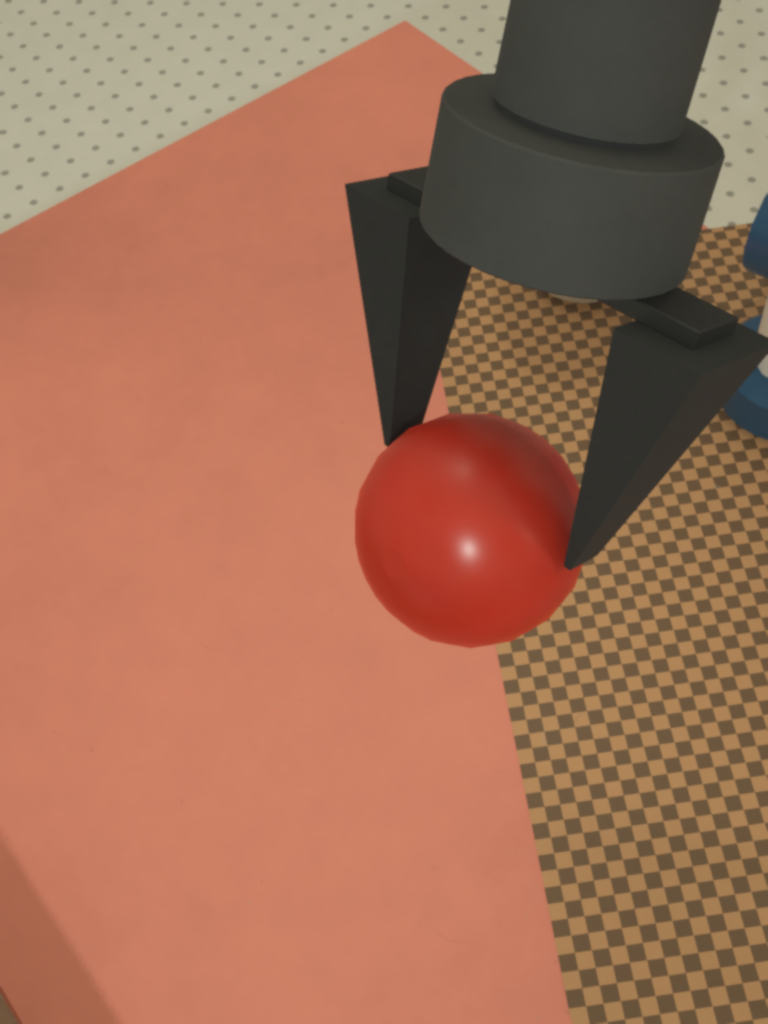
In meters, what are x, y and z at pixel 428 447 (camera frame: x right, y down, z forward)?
(0.015, -0.021, 0.412)

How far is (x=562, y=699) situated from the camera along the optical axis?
2.273ft

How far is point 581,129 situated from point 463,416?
0.116m

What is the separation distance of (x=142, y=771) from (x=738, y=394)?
0.418m

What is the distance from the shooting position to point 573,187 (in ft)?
1.083

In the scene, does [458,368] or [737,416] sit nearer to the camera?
[737,416]

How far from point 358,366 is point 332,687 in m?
0.240

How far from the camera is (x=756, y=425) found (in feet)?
2.549

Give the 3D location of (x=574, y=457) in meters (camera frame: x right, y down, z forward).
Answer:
(0.119, -0.034, 0.788)

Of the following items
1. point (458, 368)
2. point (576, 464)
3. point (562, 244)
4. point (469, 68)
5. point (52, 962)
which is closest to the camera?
point (562, 244)

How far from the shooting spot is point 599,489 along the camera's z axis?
38.1cm

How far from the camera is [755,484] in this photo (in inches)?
30.22

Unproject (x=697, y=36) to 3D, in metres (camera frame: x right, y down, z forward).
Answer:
(0.082, -0.124, 0.329)

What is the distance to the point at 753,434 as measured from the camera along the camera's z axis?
0.784 m

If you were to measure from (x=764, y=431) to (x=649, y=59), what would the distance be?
48.6 cm

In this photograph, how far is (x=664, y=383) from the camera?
345 mm

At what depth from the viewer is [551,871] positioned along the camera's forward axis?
638mm

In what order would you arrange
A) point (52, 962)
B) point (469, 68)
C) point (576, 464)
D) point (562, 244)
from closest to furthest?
point (562, 244)
point (52, 962)
point (576, 464)
point (469, 68)

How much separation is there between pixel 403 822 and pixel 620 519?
0.311 m

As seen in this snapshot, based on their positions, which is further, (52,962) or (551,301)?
(551,301)

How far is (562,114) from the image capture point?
33.5cm

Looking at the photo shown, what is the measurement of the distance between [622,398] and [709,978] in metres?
0.364

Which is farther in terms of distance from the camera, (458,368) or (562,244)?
(458,368)
